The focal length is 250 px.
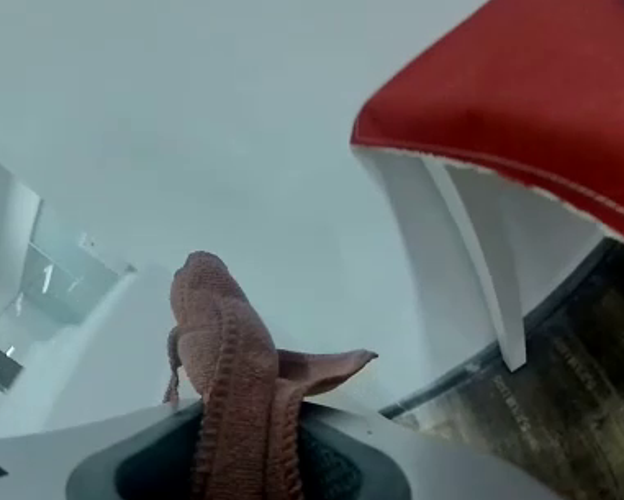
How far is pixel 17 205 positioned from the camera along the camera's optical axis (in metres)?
1.592

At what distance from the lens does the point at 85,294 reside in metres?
2.341

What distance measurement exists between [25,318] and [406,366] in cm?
472.3

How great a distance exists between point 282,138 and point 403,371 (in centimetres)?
57.0

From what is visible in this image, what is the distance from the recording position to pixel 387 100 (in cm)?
25.2

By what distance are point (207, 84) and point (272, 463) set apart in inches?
13.72

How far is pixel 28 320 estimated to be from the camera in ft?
6.712

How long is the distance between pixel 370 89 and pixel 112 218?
0.403 metres

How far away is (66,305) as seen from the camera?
92.41 inches

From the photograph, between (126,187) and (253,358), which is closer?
(253,358)

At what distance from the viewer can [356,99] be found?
298mm

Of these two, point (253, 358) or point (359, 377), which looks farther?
point (359, 377)

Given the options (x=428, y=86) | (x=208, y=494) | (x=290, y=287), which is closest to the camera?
(x=208, y=494)

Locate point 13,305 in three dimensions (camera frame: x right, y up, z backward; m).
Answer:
(-4.468, -0.745, -1.966)

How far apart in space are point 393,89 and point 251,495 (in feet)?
1.130

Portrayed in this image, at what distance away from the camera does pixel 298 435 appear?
0.072 m

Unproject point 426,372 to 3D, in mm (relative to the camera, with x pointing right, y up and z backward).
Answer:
(308, -302, -593)

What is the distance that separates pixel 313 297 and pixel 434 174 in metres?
0.258

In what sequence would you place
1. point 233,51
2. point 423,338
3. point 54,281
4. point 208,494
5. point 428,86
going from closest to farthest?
point 208,494
point 428,86
point 233,51
point 423,338
point 54,281

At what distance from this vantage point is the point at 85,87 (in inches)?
8.22

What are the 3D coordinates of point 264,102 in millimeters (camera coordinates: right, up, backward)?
(-49, 181, -279)

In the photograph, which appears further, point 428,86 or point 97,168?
point 97,168

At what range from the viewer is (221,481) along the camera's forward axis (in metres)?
0.056
